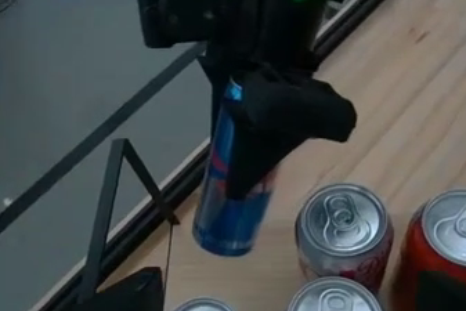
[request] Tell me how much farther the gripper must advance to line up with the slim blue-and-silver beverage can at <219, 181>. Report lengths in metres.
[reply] 0.198 metres
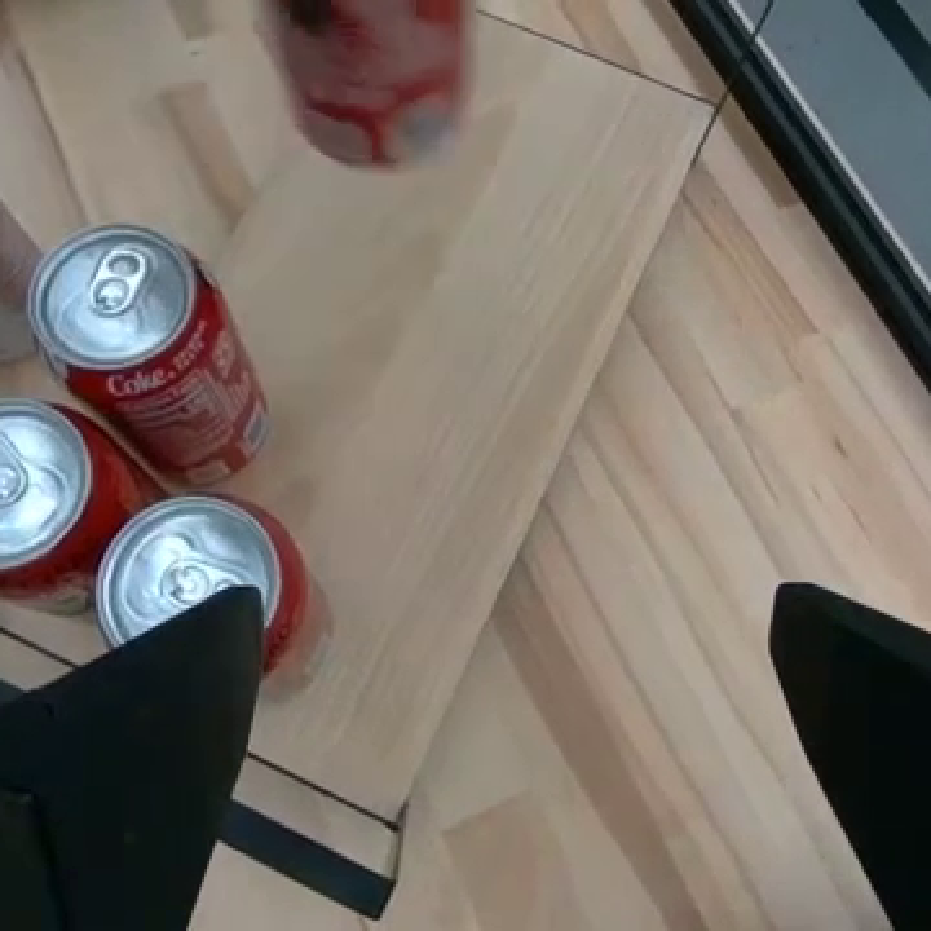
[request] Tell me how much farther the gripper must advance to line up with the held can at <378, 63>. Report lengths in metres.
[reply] 0.171 metres
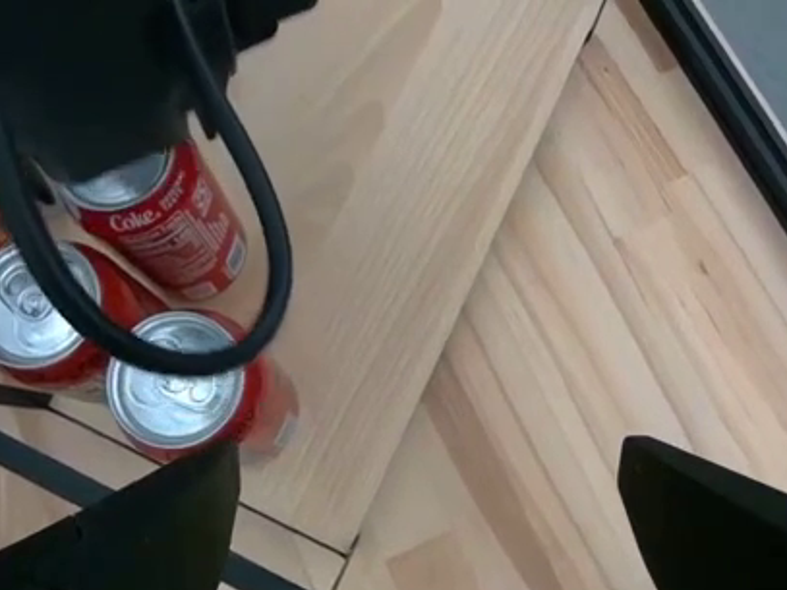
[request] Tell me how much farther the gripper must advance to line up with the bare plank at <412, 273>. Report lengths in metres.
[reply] 0.280 metres
